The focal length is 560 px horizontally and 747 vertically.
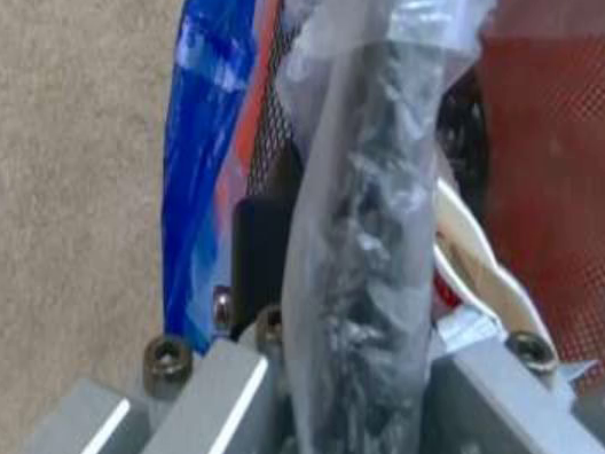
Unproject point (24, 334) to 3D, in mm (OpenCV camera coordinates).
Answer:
(-173, 50, 336)

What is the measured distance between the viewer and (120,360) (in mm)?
361

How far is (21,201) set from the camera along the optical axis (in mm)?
337

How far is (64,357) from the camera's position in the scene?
346 millimetres

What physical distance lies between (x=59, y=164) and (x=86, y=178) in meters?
0.02

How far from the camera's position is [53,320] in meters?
0.34

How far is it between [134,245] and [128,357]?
5.5 cm

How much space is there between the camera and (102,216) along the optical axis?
0.36 meters

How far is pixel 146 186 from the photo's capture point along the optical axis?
37.1 cm

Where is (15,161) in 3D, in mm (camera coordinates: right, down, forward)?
(-181, -31, 336)

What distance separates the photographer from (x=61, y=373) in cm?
34.5

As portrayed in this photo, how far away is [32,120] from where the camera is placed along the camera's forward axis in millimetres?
340

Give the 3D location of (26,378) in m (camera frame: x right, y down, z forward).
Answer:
(-0.171, 0.071, 0.336)

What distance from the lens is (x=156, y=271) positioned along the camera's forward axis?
1.224 feet
